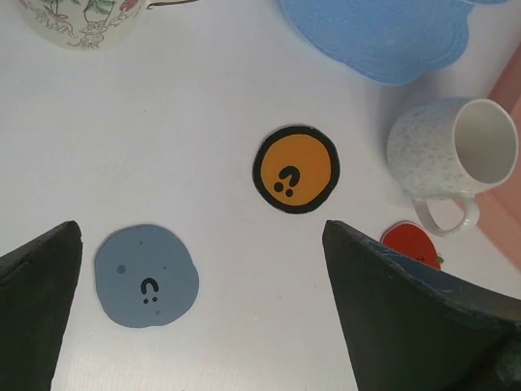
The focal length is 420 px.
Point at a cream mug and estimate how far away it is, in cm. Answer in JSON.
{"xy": [448, 150], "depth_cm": 34.8}
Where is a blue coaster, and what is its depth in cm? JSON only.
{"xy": [146, 276], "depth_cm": 34.8}
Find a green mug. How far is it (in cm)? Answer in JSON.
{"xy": [85, 0], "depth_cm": 25.3}
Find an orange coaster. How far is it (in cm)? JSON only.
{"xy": [294, 168], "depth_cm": 39.5}
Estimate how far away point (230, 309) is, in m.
0.37
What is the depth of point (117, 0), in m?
0.26
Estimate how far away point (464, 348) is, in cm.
6.9
